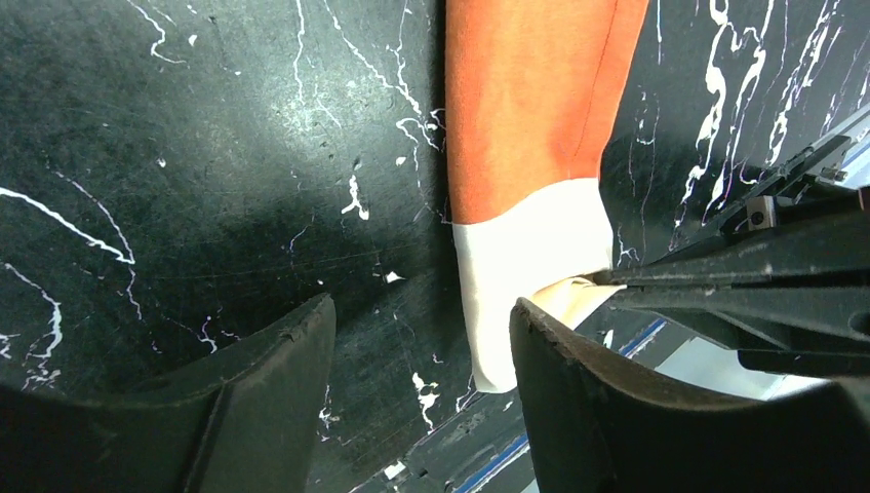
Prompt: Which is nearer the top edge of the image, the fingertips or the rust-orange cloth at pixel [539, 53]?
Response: The rust-orange cloth at pixel [539, 53].

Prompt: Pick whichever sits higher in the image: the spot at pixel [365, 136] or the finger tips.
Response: The spot at pixel [365, 136].

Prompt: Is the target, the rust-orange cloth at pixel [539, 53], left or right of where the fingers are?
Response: Right.

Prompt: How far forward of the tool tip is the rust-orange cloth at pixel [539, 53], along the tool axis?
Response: Approx. 6.3 centimeters.

